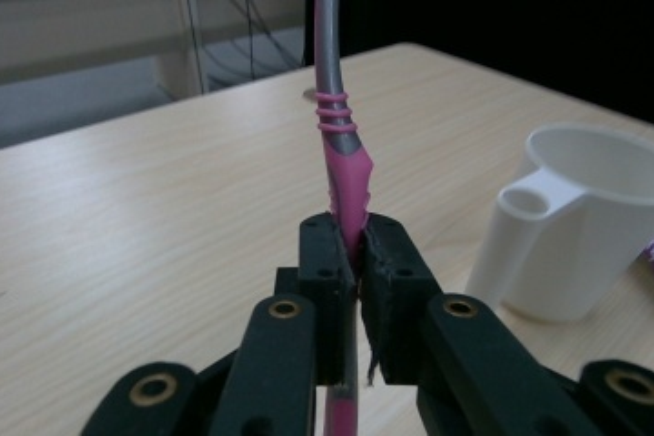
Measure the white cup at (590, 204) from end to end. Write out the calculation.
Physical span ≈ 11.6 cm
Opposite edges: (534, 317), (625, 135)
Span in pixels = sqrt((625 - 534)^2 + (317 - 135)^2) = 203 px
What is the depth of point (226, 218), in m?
0.31
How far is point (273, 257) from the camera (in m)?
0.28
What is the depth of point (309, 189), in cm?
34.0
